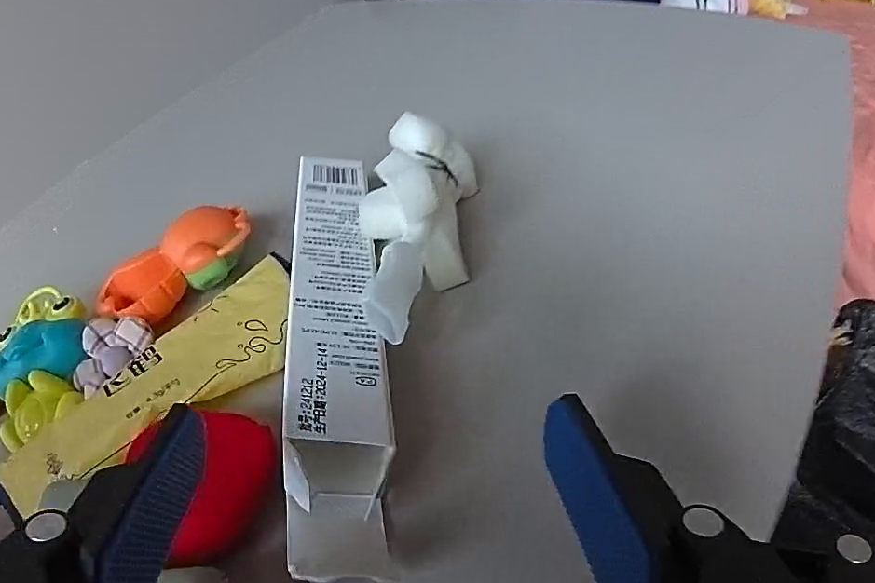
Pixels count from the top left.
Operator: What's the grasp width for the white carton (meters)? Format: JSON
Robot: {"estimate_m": 0.026}
